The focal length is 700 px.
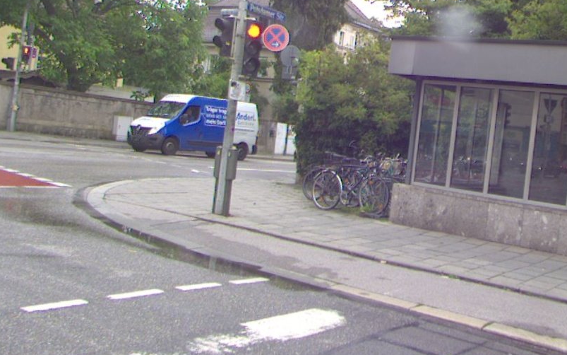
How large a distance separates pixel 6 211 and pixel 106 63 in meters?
23.7

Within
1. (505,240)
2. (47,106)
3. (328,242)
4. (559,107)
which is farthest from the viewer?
(47,106)

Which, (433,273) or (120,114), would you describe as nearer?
(433,273)

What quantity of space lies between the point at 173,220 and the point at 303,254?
2.65 metres

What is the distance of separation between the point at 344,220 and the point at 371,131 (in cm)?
583

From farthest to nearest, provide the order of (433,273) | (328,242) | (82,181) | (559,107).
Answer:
(82,181) > (559,107) > (328,242) > (433,273)

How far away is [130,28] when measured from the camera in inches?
1276

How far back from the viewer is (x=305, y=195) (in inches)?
616

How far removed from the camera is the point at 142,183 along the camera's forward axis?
15.7 metres

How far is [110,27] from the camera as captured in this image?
33.2 metres

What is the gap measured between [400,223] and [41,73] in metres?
23.8

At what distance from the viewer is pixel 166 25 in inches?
1352

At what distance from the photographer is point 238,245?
9129 millimetres

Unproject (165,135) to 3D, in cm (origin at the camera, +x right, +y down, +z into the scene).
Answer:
(-433, -156, 2762)

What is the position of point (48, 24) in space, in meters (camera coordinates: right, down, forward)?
(-10.55, -6.78, 34.15)

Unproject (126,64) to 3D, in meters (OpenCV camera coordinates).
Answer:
(-7.08, -5.08, 34.03)

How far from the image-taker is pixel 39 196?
39.3 ft

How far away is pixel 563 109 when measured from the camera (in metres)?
13.8

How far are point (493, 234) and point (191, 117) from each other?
18.9 meters

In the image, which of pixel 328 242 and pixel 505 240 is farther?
pixel 505 240

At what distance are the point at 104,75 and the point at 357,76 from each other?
18061mm

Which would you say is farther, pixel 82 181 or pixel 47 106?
pixel 47 106

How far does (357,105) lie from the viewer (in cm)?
1732
